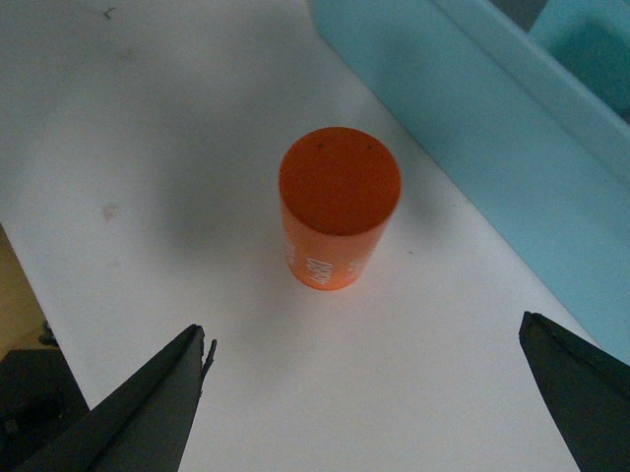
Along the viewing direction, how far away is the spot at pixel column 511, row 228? 8.0 in
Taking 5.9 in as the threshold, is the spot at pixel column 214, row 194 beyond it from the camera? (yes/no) yes
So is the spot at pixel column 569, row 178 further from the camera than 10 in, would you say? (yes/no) no
